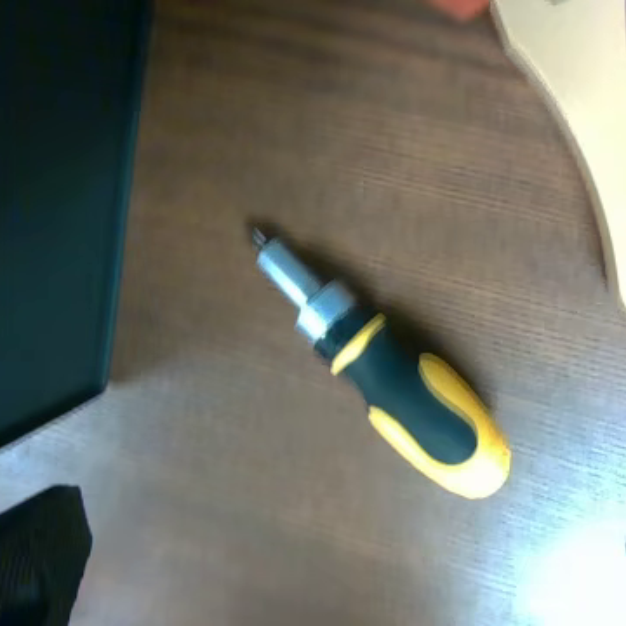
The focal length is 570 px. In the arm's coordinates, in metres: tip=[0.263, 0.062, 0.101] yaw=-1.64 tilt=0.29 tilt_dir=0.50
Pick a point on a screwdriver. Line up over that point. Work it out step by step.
Screwdriver: pixel (426, 411)
Where the gripper would land: (403, 371)
Gap right in the picture ≈ 0.009 m
Gap up in the picture ≈ -0.011 m
Picture right, in the arm's axes = (cos(yaw), sin(yaw)) = (cos(-1.64), sin(-1.64)) = (-0.069, -0.998)
Picture up, in the arm's axes = (-sin(yaw), cos(yaw)) = (0.998, -0.069)
Move = gap right × picture right + gap up × picture up = 0.009 × (-0.069, -0.998) + (-0.011) × (0.998, -0.069) = (-0.012, -0.008) m
Goal = tip + move = (0.263, 0.062) + (-0.012, -0.008) = (0.251, 0.054) m
Distance to move = √((-0.012)² + (-0.008)²) = 0.014 m
Lined up before the move (within 0.02 m)? 0.014 < 0.02, so yes
